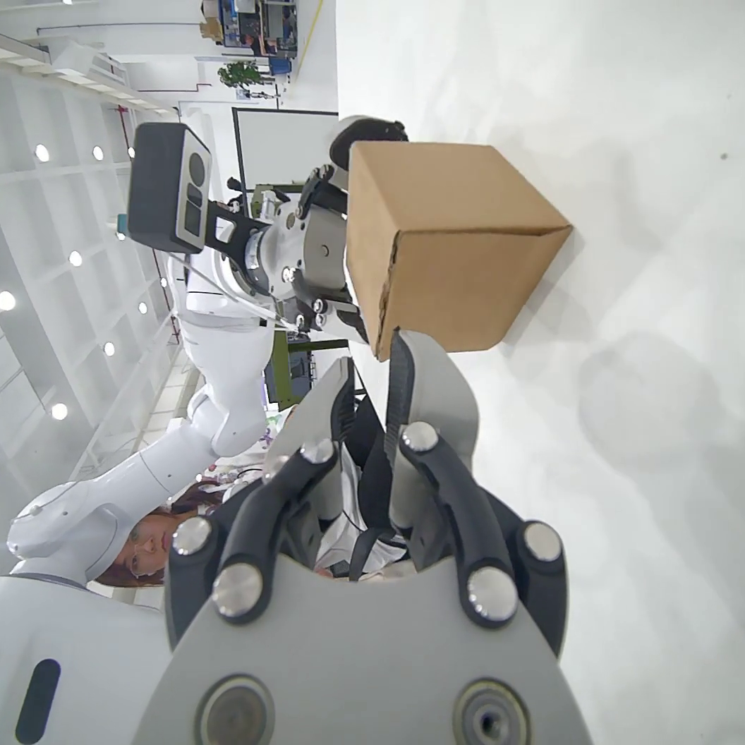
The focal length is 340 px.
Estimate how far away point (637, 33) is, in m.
0.099
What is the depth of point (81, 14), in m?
3.361
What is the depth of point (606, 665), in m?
0.146
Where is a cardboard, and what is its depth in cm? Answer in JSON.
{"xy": [450, 239], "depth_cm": 13.2}
